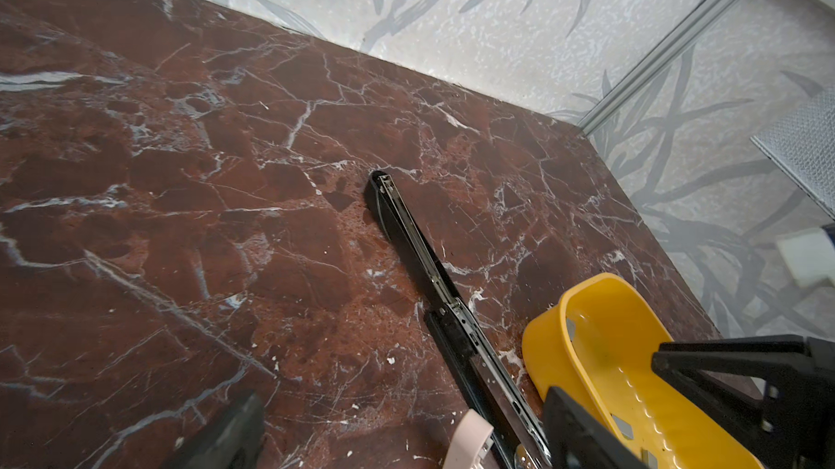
How far to the left or right of where the gripper is pointing is the yellow tray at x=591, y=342? -> 22.5 cm right
Would moving the gripper 8.8 cm in its pointing direction leave it still before the yellow tray? Answer yes or no. -> yes
